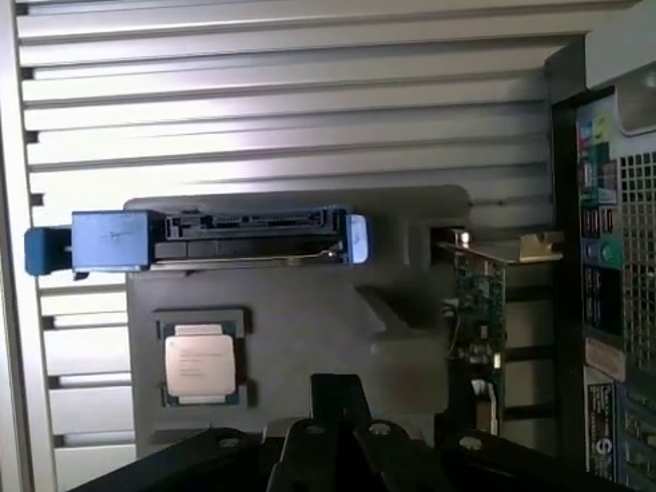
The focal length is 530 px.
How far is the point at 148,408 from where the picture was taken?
327 mm

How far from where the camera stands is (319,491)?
0.085 metres

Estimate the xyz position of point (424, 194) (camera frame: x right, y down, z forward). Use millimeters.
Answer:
(60, -32, 335)

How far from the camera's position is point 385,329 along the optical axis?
21.4 centimetres

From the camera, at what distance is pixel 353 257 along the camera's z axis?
0.172 m

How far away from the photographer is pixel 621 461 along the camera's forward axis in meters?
0.330

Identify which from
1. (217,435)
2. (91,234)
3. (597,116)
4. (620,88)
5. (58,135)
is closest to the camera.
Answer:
(217,435)

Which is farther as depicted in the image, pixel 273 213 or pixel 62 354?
pixel 62 354

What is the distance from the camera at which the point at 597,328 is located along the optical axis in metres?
0.318

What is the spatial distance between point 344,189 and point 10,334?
23.7 cm

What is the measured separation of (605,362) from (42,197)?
0.359 meters

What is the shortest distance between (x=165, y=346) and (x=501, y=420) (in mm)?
193

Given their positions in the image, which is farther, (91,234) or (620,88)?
(620,88)

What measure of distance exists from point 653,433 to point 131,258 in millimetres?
278

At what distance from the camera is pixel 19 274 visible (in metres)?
0.326

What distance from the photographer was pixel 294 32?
32.7 cm

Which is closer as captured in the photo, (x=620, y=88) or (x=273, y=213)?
(x=273, y=213)

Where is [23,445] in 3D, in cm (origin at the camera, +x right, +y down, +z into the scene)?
(-20.3, 13.3, 33.6)

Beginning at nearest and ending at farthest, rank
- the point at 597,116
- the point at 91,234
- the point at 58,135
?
1. the point at 91,234
2. the point at 597,116
3. the point at 58,135

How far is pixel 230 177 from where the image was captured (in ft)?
1.085

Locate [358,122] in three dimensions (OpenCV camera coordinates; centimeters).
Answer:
(1.9, -7.8, 33.4)

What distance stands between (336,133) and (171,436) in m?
0.216
